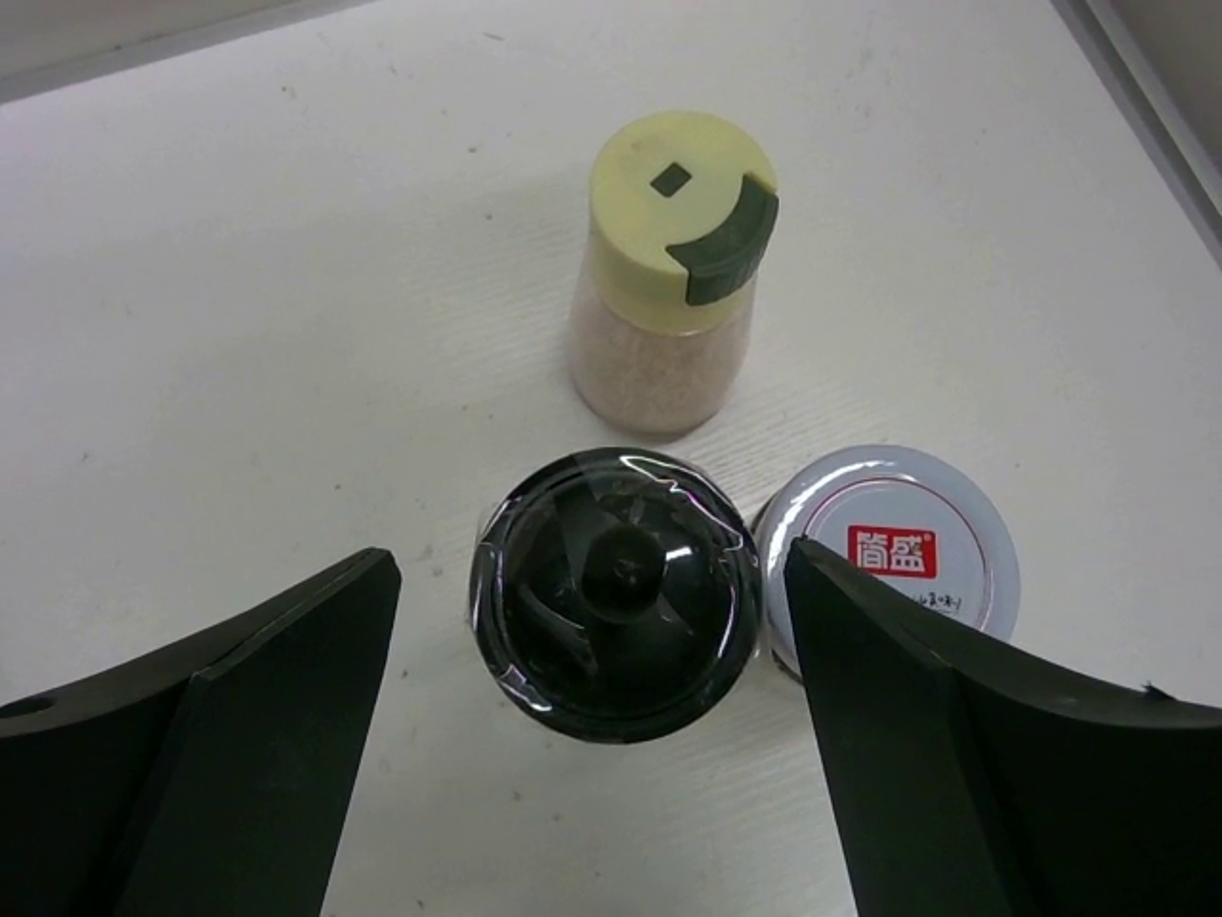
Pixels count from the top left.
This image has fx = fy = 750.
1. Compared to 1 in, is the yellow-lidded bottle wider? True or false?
True.
